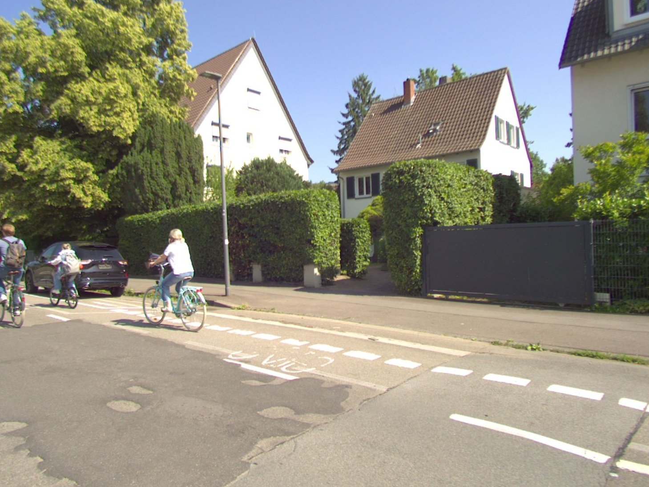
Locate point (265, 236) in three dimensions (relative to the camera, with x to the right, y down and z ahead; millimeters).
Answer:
(-1902, -230, 14014)

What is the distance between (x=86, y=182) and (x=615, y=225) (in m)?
18.6

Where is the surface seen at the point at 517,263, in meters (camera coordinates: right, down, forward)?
(4.01, 0.40, 9.61)

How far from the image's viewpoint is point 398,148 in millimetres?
26750

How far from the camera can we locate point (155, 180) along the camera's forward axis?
18770 millimetres

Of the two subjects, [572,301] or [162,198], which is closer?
[572,301]

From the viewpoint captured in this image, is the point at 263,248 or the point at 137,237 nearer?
the point at 263,248

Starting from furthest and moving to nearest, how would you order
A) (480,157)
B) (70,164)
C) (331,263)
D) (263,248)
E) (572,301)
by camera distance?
(480,157), (70,164), (263,248), (331,263), (572,301)

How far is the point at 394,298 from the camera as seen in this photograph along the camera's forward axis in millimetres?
10458

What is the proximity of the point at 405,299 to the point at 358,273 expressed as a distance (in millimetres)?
5080

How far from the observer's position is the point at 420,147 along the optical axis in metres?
25.7

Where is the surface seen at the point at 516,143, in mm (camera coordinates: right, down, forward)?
(11751, -6017, 28192)

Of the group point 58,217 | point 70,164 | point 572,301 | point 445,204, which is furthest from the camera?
point 58,217

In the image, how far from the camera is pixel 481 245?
10.1 meters

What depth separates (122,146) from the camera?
72.4ft

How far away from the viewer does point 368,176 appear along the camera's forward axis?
102 feet

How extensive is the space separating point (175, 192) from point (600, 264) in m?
16.0

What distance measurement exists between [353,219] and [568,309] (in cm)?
757

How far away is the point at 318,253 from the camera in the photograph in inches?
506

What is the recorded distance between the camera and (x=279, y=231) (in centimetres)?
1345

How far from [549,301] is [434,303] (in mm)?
2192

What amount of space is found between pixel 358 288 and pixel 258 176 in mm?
14120

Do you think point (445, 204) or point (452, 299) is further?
point (445, 204)
